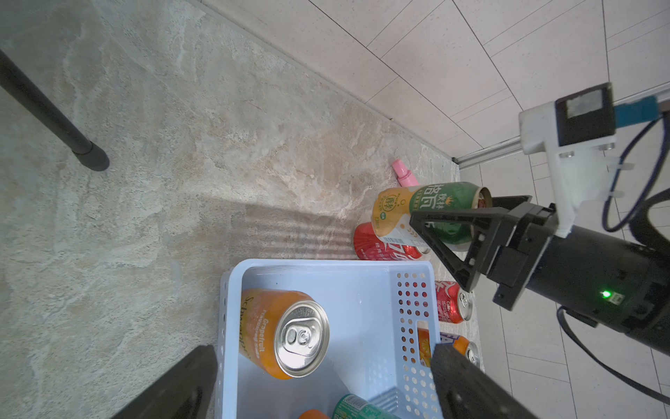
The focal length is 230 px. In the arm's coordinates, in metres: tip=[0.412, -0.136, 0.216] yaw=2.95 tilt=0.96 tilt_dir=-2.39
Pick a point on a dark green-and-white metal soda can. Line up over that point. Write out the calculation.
Dark green-and-white metal soda can: at (446, 198)
Going straight down, the gripper lands at: (228, 320)
Gap right in the picture ≈ 0.160 m
Gap up in the picture ≈ 0.100 m
Picture right, in the arm's axes = (cos(yaw), sin(yaw)) = (cos(2.95), sin(2.95)) = (-0.982, 0.190)
Picture up, in the arm's axes = (-sin(yaw), cos(yaw)) = (-0.190, -0.982)
Move = gap right * picture right + gap up * picture up = 0.160 * (-0.982, 0.190) + 0.100 * (-0.190, -0.982) = (-0.176, -0.068) m
Target = tip + move = (0.412, -0.136) + (-0.176, -0.068) = (0.236, -0.204) m
Length of the move = sqrt((-0.176)^2 + (-0.068)^2) = 0.189 m
Lined up before moving (within 0.02 m)? 0.189 >= 0.02, so no
